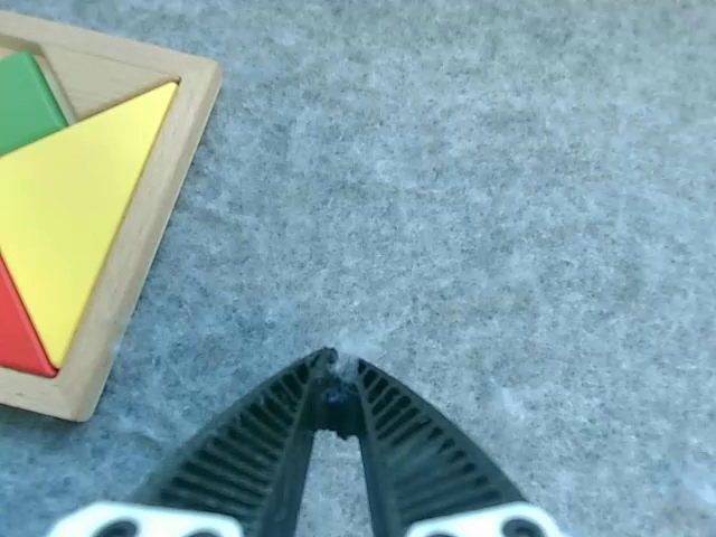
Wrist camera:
In camera coordinates, the grey counter at [503, 168] has a depth of eighteen centimetres.
The actual distance between the grey counter at [503, 168] and the spot at [510, 340] is close to six centimetres.
The distance between the lens and the spot at [668, 123] is nineteen centimetres.
The distance separating the spot at [556, 138] and the spot at [255, 83] is roughly eleven centimetres.
The distance between the lens and the spot at [686, 260] is seventeen centimetres.
Relative to the camera, the spot at [510, 340] sits at a depth of sixteen centimetres.
The vector from the spot at [668, 123] to the spot at [686, 260] has a length of five centimetres.
Seen from the camera, the spot at [323, 450] lies at a depth of fifteen centimetres.
